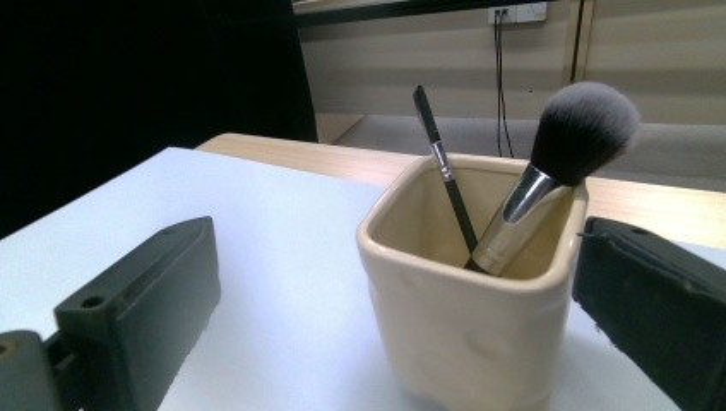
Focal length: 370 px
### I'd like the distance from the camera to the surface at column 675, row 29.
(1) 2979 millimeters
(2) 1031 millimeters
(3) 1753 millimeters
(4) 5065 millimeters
(2)

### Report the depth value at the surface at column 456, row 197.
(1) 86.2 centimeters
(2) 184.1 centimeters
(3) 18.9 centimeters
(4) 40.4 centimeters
(3)

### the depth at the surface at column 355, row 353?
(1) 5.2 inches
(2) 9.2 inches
(2)

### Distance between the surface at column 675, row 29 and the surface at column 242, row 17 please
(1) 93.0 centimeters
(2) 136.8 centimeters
(2)

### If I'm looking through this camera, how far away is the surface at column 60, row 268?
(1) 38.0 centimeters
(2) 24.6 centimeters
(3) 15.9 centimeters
(1)

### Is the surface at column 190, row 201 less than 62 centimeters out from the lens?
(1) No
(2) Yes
(2)

